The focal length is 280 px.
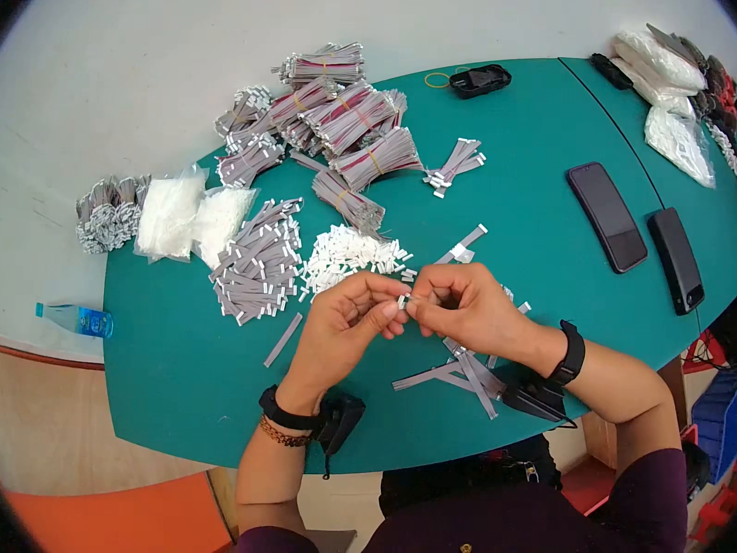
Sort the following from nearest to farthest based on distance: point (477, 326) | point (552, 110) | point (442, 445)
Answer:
point (477, 326)
point (442, 445)
point (552, 110)

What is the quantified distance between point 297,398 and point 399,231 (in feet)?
0.754

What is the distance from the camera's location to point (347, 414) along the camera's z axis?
26.7 centimetres

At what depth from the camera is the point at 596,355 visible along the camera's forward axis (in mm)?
197

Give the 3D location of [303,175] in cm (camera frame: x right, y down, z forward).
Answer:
(-10.3, -15.7, 41.6)

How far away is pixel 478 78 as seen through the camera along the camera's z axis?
366mm

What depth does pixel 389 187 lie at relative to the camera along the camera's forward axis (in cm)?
36.5

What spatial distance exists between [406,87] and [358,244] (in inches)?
12.28

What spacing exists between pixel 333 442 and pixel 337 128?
36.3 centimetres

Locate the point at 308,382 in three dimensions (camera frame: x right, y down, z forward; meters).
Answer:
(-0.052, 0.092, 0.231)

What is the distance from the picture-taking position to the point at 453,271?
230mm

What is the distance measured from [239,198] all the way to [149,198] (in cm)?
21.1

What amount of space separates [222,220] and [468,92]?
44.7 cm

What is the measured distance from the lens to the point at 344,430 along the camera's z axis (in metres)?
0.273

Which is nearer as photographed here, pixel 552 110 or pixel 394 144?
pixel 394 144

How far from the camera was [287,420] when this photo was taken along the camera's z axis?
0.248 meters

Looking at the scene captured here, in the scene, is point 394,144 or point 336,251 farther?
point 336,251

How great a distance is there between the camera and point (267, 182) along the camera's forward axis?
0.434 metres

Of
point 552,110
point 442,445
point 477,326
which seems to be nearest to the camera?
point 477,326

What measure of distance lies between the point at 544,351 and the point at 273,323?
12.70 inches

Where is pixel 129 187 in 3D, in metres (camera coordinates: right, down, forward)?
(-0.556, -0.201, 0.456)

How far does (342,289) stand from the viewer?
0.801 ft

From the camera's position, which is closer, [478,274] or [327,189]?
[478,274]
